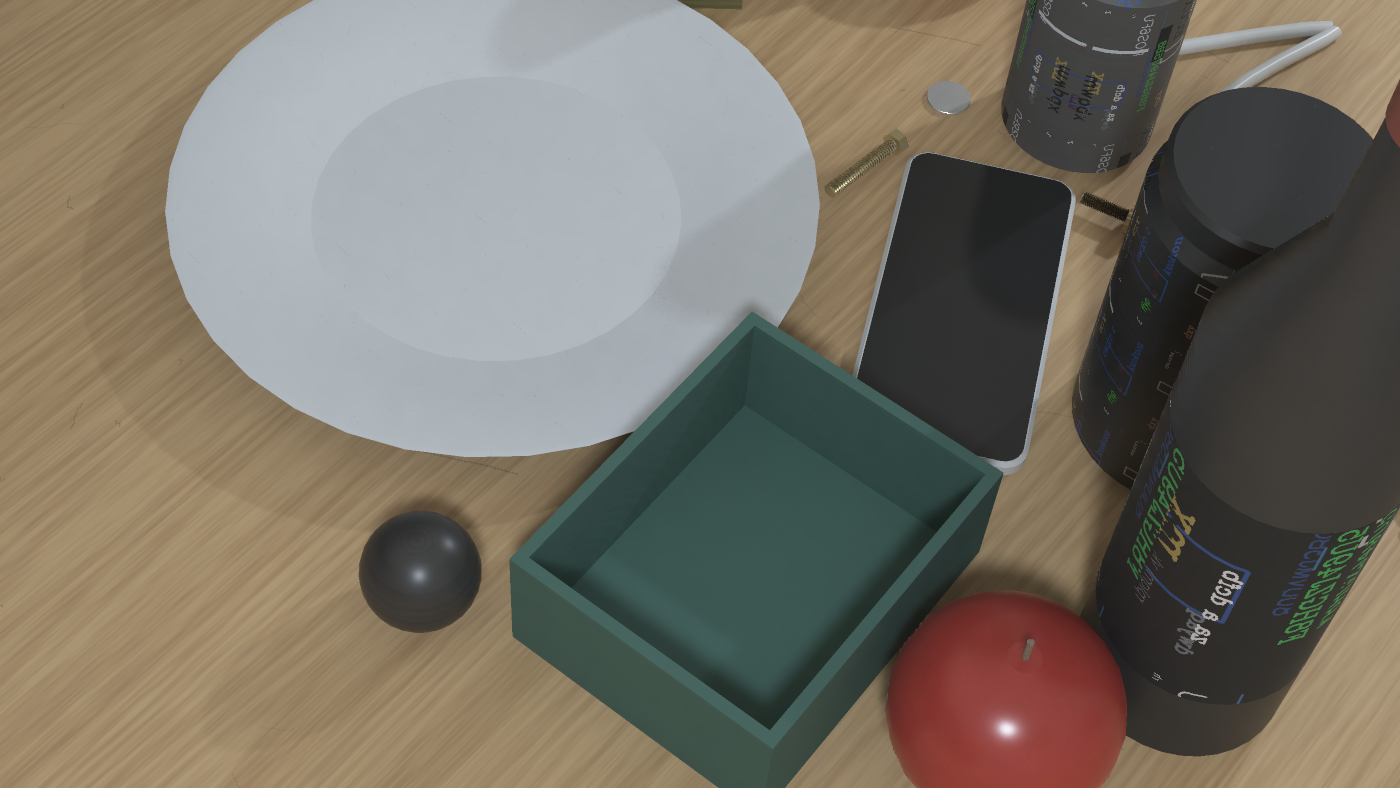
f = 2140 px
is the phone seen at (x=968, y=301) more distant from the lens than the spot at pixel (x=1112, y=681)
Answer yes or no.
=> Yes.
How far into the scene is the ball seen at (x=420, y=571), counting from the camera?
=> About 72.7 centimetres.
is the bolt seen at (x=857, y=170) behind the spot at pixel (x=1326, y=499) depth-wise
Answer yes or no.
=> Yes.
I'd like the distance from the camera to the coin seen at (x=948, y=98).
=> About 91.7 centimetres.
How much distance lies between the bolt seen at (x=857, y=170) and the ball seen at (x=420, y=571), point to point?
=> About 27.2 centimetres.
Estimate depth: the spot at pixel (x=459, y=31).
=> About 91.3 centimetres.
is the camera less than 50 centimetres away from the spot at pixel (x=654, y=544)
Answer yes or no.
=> No.
